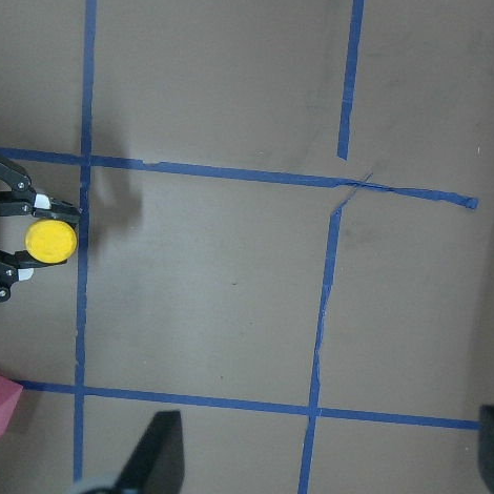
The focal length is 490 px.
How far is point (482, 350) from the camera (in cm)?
49.4
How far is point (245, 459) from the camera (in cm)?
51.6
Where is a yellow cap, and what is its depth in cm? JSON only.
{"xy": [49, 239], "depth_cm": 39.9}
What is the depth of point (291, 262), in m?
0.480
